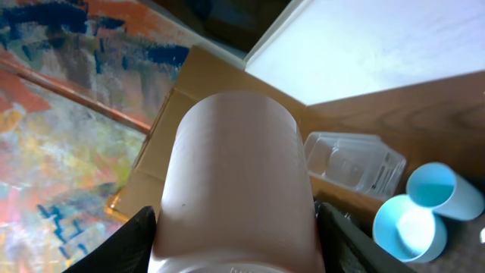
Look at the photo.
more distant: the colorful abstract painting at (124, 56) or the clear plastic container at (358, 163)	colorful abstract painting
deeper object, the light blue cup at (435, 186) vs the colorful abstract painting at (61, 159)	colorful abstract painting
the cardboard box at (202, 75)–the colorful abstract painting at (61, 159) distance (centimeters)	67.7
